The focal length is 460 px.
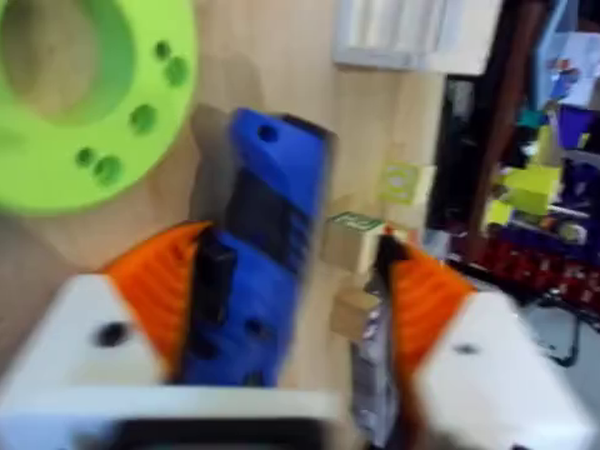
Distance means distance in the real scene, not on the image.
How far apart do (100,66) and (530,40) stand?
3.912ft

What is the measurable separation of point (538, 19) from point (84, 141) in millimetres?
1233

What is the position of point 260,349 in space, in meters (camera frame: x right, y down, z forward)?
(-0.017, 0.052, 0.191)

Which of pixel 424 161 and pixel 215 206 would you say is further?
pixel 424 161

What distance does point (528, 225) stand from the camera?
4.745 feet

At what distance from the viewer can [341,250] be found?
0.981 ft

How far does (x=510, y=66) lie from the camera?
3.554 feet

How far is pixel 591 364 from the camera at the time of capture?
2559mm

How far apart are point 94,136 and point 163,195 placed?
55mm

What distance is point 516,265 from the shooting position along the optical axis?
3.015 metres

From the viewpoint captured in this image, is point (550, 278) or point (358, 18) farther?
point (550, 278)

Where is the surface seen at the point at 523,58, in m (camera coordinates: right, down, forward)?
(0.517, -0.388, 1.075)

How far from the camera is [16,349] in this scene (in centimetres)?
14.9

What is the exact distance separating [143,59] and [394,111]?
0.781ft

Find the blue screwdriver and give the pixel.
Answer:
[265,213]

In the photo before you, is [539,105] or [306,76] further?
[539,105]

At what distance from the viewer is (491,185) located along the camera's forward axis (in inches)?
47.98

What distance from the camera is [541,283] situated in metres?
2.816
